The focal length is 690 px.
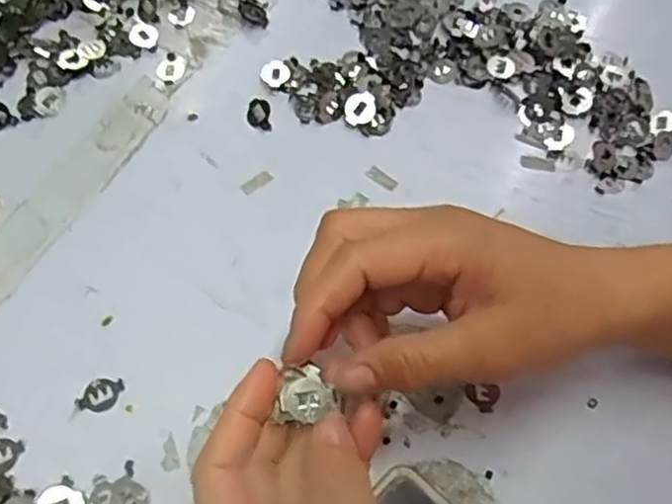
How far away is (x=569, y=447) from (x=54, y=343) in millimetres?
254

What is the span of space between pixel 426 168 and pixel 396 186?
0.022m

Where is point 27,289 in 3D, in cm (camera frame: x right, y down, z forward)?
(-16.1, 1.9, 35.0)

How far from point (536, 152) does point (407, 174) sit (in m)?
0.078

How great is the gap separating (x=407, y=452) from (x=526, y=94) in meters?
0.230

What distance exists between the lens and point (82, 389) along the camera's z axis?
1.068ft

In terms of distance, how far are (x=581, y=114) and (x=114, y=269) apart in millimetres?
284

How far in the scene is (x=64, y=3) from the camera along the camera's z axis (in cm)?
44.2

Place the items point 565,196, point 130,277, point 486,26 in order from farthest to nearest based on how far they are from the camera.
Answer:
1. point 486,26
2. point 565,196
3. point 130,277

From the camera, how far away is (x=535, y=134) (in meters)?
0.414

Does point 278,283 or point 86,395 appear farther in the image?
point 278,283

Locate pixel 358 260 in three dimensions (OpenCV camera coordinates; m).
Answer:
(0.008, 0.003, 0.260)

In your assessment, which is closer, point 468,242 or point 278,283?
point 468,242

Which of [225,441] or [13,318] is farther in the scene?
[13,318]

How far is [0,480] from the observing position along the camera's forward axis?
30.1 cm

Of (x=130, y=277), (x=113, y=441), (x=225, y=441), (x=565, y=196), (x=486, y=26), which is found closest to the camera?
(x=225, y=441)

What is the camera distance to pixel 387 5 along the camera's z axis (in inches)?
18.01

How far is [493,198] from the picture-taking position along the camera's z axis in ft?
1.303

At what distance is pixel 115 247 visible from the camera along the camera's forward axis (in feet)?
1.193

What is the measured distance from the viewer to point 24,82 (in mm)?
414

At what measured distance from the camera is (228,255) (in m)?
0.364

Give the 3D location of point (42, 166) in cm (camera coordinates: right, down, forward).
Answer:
(-16.8, -4.9, 38.5)

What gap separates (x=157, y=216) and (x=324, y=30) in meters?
0.171
